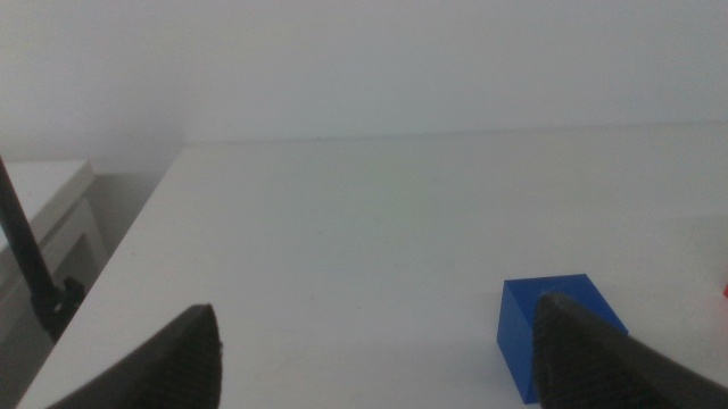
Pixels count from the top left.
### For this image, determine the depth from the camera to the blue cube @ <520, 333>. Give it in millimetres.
Measured from the camera, the blue cube @ <520, 333> is 295 millimetres away.

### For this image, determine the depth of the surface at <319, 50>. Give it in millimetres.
Measured from the camera, the surface at <319, 50> is 573 millimetres away.

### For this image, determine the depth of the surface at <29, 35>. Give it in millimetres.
Measured from the camera, the surface at <29, 35> is 556 millimetres away.

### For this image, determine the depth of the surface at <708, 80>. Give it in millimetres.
Measured from the camera, the surface at <708, 80> is 604 millimetres away.

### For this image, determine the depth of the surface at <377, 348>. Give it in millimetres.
Measured from the camera, the surface at <377, 348> is 334 millimetres away.

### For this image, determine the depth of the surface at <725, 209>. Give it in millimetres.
Measured from the camera, the surface at <725, 209> is 460 millimetres away.

